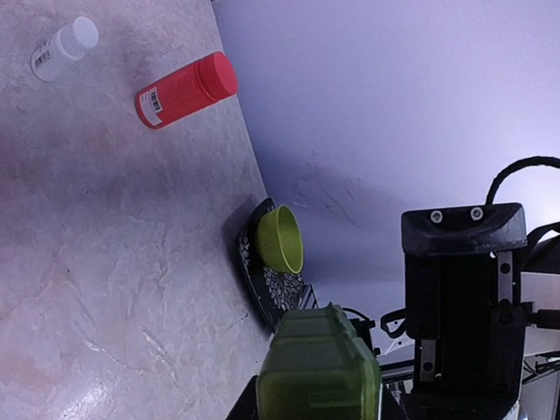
Query: If you reflected this image in a mirror held along its side edge, would the reflection show the red-orange bottle at (x=205, y=82) to the right or left of the small white bottle at (x=68, y=45)?
Result: left
Query: Suppose the red-orange bottle at (x=205, y=82) was accidentally set down in the small white bottle at (x=68, y=45)'s spot. To return it, should it go left or right in this view?
Result: right
